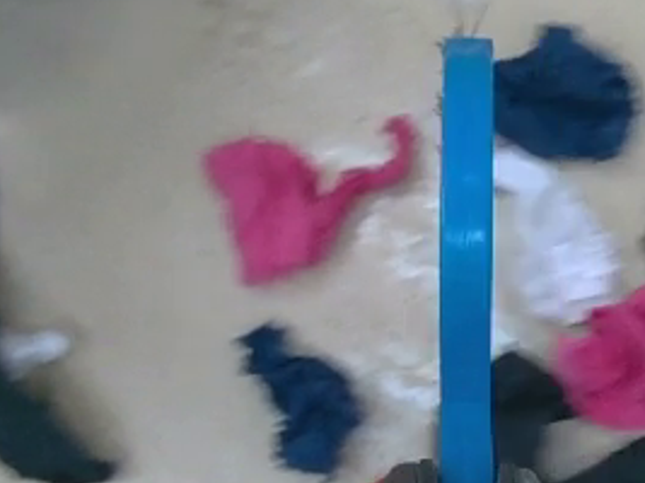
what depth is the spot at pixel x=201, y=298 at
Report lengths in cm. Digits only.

39.3

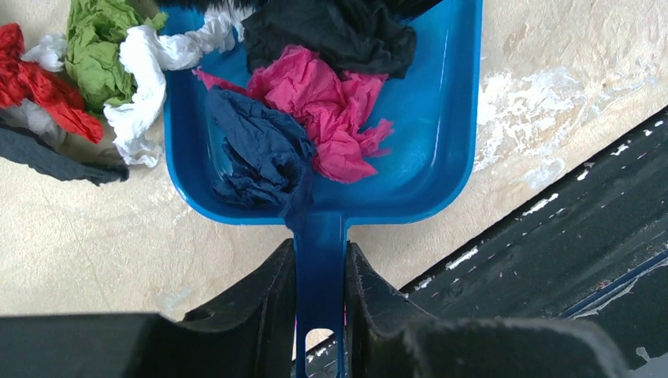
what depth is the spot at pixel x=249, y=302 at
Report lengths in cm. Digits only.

8.1

